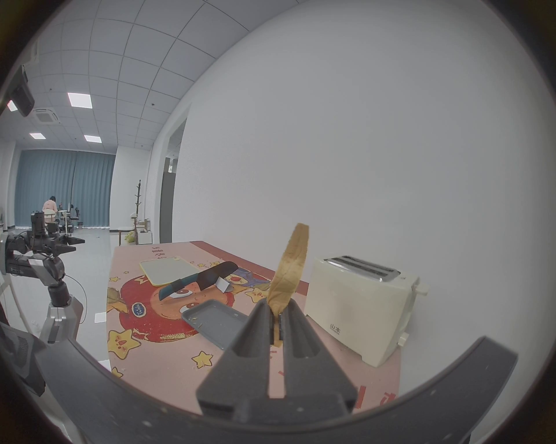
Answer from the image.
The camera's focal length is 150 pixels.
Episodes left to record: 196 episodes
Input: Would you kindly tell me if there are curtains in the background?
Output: Yes, there are blue-green curtains in the background.
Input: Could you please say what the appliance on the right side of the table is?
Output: It is a cream-coloured toaster.
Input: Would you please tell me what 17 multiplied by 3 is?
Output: It is 51.
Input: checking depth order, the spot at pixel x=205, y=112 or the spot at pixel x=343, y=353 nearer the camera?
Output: the spot at pixel x=343, y=353
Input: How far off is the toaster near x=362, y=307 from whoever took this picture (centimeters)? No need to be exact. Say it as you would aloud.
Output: twenty-two centimetres
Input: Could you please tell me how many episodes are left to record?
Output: There are 196 episodes left to record.
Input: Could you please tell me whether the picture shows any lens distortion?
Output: Yes, the picture has a strong fisheye distortion with dark, curved corners.
